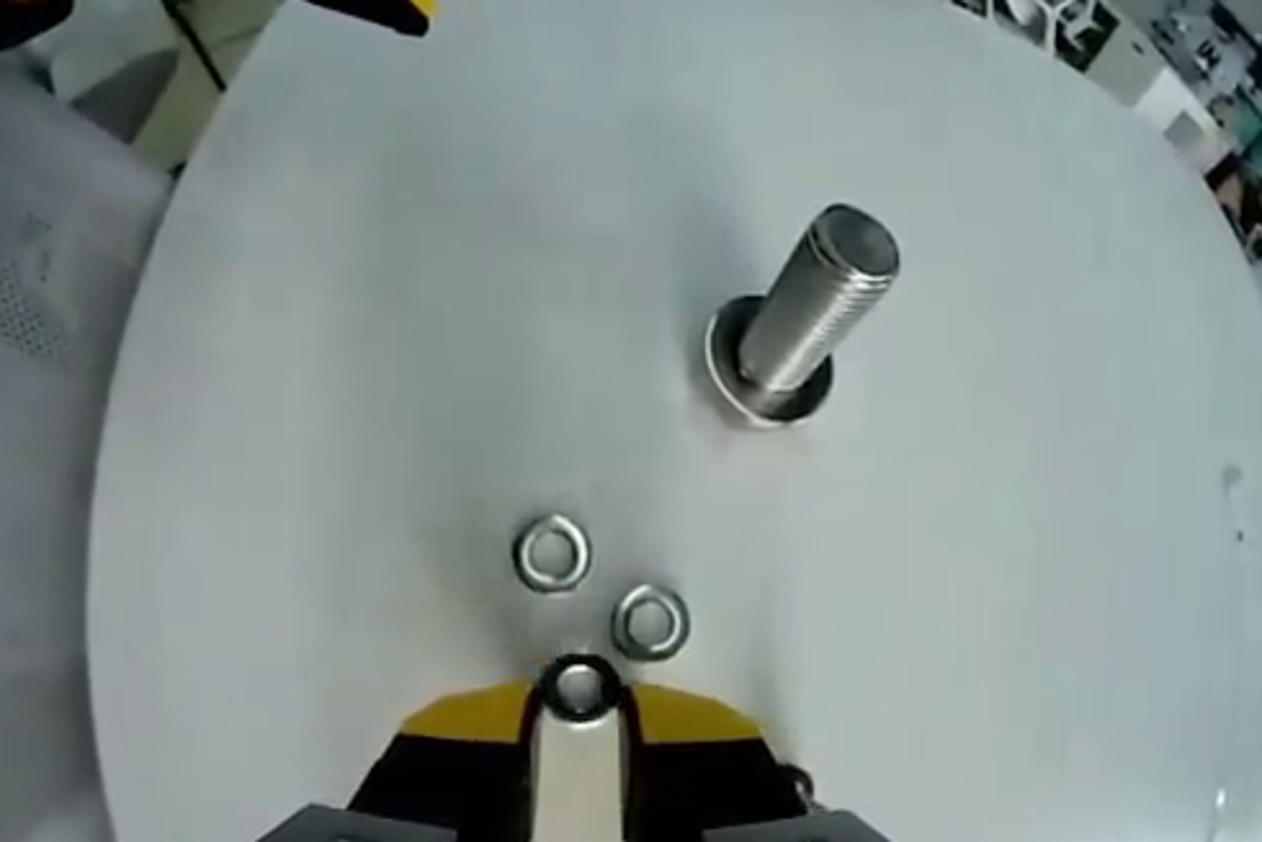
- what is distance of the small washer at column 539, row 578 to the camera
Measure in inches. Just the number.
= 5.1
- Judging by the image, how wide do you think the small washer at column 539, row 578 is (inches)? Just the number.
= 0.7
